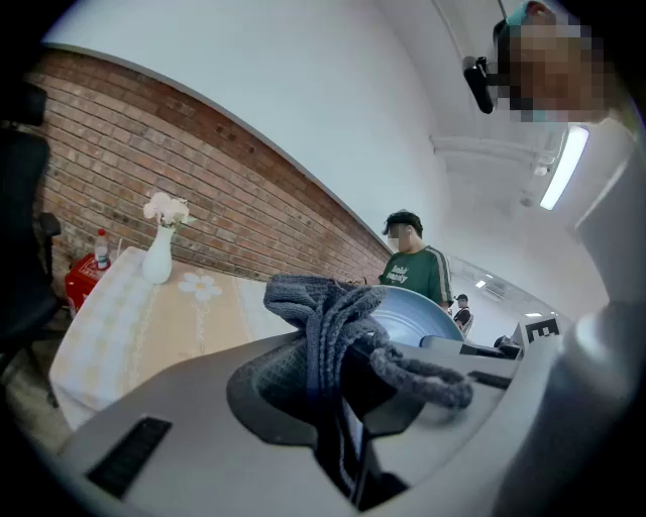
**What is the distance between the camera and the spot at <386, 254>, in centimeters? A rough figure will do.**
178

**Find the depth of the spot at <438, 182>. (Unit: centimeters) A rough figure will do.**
154

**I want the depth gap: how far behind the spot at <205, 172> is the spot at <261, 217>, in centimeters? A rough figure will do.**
27

